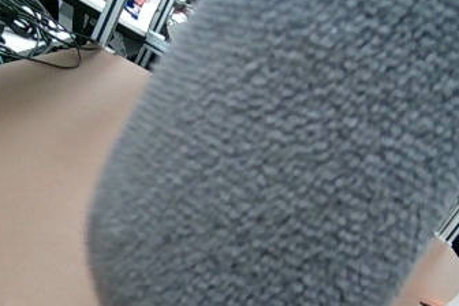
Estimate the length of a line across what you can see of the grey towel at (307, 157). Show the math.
Physical size ≈ 5.5 cm
Edges: (157, 68), (434, 232)
Size in pixels = √((434 - 157)² + (232 - 68)²) = 322 px
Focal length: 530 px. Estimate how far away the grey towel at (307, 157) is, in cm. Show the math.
Depth = focal length × physical size / size in pixels = 530 × 5.5 / 322 = 9.1 cm
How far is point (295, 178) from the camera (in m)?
0.08
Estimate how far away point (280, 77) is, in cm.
8.3
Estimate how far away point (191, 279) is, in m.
0.09
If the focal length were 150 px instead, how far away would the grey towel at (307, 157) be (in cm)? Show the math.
Depth = focal length × physical size / size in pixels = 150 × 5.5 / 322 = 2.6 cm
